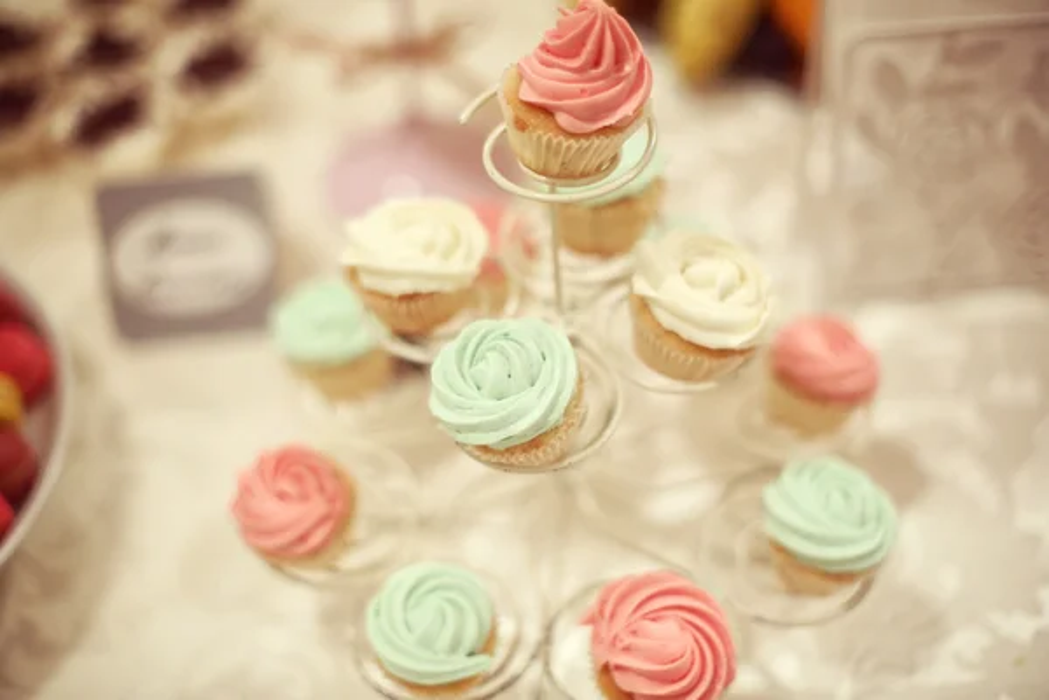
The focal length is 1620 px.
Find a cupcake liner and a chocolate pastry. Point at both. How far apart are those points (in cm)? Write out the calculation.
Cupcake liner: at (560, 144), depth ≈ 66.0 cm
Chocolate pastry: at (109, 119), depth ≈ 105.0 cm
Gap across the image ≈ 29.0 cm
Depth gap = 105.0 - 66.0 = 39.0 cm
Total distance = √(gap across the image² + depth gap²) = √(29.0² + 39.0²) = 48.6 cm
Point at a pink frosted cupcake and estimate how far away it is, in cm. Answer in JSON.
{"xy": [296, 508], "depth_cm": 76.0}
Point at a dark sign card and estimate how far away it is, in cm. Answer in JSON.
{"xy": [187, 254], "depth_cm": 95.1}
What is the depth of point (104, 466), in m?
0.90
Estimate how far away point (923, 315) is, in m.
0.95
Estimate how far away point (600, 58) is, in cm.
65.8
